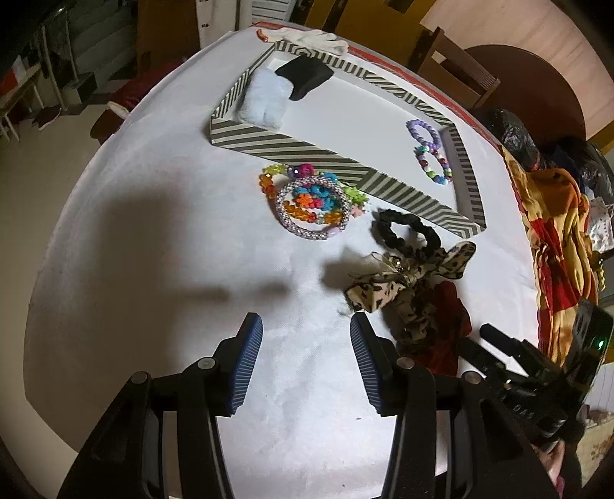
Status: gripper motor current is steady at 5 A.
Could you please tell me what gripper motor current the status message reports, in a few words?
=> 5 A
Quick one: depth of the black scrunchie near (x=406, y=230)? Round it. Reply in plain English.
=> Maybe 23 centimeters.
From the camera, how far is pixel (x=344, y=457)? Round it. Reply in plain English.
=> Approximately 15 centimeters.
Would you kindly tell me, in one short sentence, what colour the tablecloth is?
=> The tablecloth is white.
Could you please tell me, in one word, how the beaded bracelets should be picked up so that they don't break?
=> Gently
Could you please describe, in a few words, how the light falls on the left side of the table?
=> Dim, with a soft shadow
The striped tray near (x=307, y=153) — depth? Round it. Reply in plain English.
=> Approximately 19 centimeters.
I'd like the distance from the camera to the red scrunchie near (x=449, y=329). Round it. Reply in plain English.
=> Roughly 20 centimeters.
